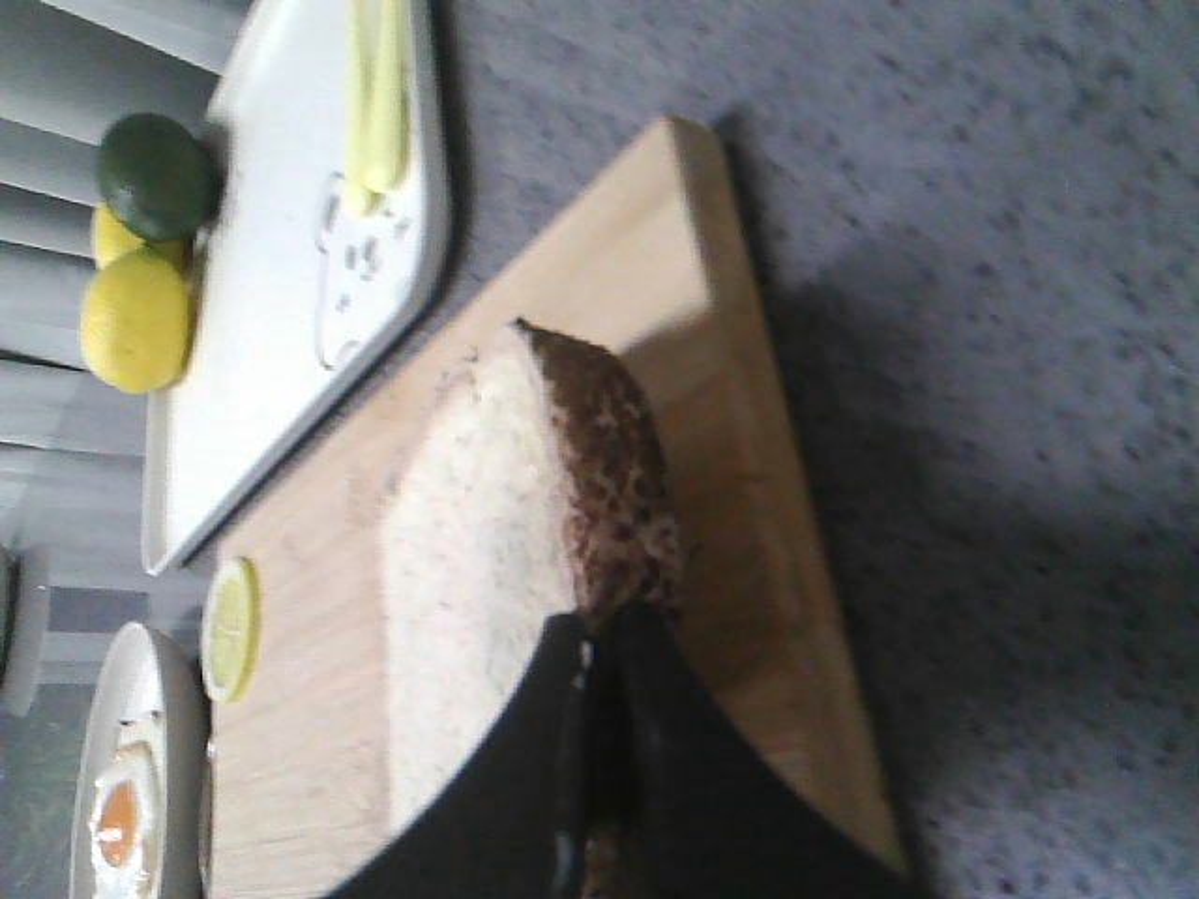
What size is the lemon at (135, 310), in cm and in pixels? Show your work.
Physical size ≈ 8.6 cm
Edge pixels: (135, 250), (135, 392)
Apparent size = 392 − 250 = 142 px
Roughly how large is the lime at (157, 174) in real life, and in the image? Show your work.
Physical size ≈ 6.5 cm
Edge pixels: (117, 216), (193, 139)
Apparent size = √((193 − 117)² + (216 − 139)²) = 108 px
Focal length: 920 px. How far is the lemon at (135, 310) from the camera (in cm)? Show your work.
Distance from the camera = focal length × physical size / apparent size = 920 × 8.6 / 142 = 55.7 cm
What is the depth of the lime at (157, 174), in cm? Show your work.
Distance from the camera = focal length × physical size / apparent size = 920 × 6.5 / 108 = 55.4 cm
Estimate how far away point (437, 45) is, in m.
0.351
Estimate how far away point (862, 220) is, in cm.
17.8
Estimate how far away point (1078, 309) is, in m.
0.143
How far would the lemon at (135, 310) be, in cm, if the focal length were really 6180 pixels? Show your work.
Distance from the camera = focal length × physical size / apparent size = 6180 × 8.6 / 142 = 374.3 cm
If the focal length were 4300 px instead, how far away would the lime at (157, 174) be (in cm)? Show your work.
Distance from the camera = focal length × physical size / apparent size = 4300 × 6.5 / 108 = 258.8 cm
